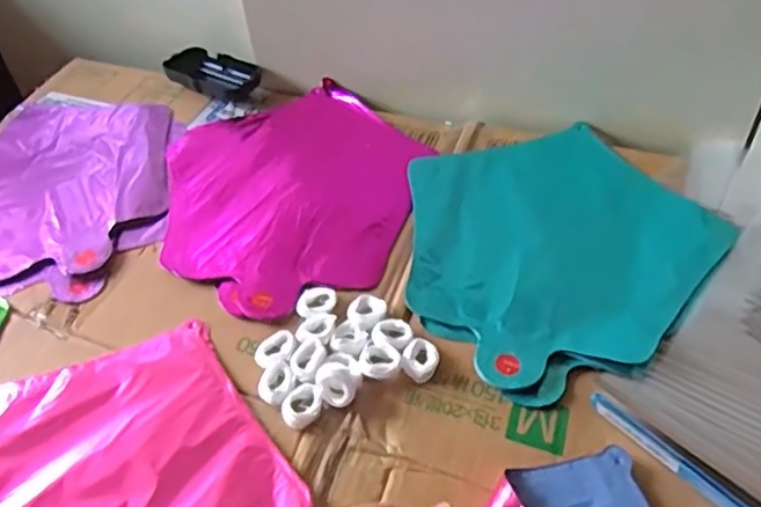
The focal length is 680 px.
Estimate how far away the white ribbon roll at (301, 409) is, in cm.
42.7
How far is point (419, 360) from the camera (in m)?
0.438
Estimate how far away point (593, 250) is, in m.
0.508
